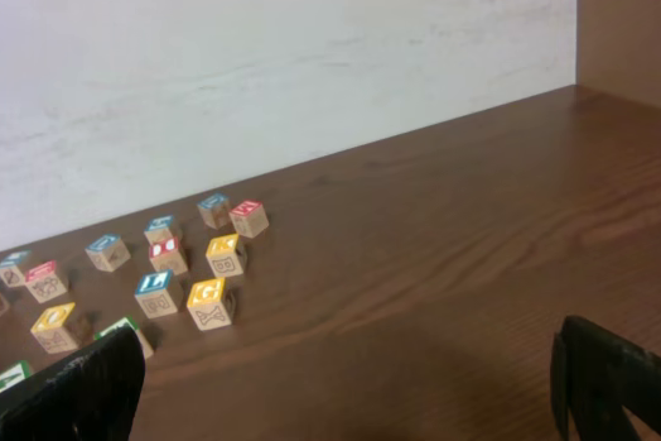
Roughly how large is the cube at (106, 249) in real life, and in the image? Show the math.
True size ≈ 3.9 cm
Edges: (99, 238), (118, 267)
Size in pixels = √((118 − 99)² + (267 − 238)²) = 35 px
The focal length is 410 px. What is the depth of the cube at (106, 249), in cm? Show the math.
Depth = focal length × true size ÷ size in pixels = 410 × 3.9 ÷ 35 = 45.7 cm
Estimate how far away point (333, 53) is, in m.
0.567
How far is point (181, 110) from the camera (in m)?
0.552
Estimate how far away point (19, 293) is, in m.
0.471
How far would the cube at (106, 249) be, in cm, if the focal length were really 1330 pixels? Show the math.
Depth = focal length × true size ÷ size in pixels = 1330 × 3.9 ÷ 35 = 148.2 cm
